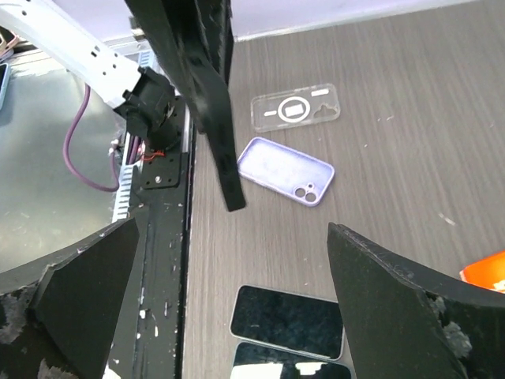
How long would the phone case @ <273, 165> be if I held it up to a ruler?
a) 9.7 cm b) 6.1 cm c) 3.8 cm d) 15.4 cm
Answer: d
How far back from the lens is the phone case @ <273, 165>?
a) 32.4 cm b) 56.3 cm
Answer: b
